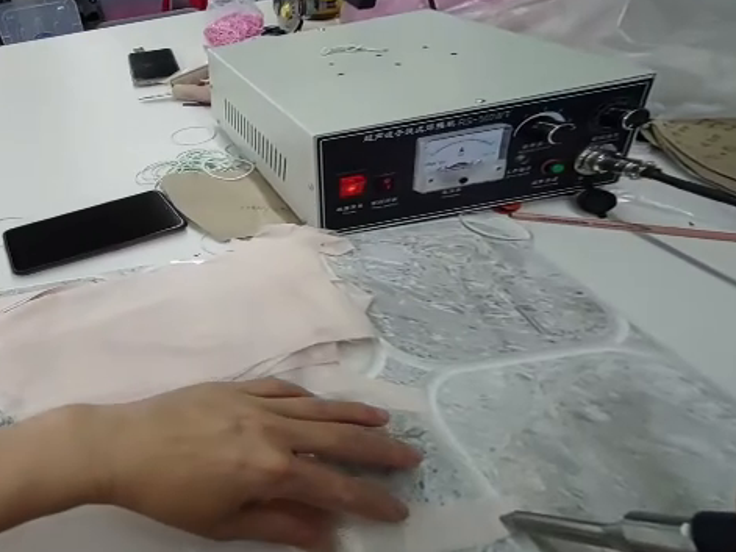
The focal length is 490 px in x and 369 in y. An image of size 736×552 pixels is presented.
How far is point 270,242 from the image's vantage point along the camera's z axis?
0.418 m

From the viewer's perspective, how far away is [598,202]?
52.7 cm

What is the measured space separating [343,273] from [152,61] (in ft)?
2.112

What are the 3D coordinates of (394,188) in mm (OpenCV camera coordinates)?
(19, -92, 429)

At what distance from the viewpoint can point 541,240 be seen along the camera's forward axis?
1.607 feet

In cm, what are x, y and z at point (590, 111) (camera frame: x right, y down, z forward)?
(15.8, -17.4, 48.0)

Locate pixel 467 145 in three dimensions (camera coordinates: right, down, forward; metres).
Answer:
(0.070, -0.134, 0.435)

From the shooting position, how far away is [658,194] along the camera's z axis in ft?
1.880

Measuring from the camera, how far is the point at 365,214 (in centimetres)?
43.6

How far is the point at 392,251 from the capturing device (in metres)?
0.440

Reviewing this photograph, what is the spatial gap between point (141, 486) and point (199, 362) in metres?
0.119

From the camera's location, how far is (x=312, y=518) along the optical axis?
0.847 ft

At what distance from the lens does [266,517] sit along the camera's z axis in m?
0.242

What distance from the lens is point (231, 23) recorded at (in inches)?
30.05
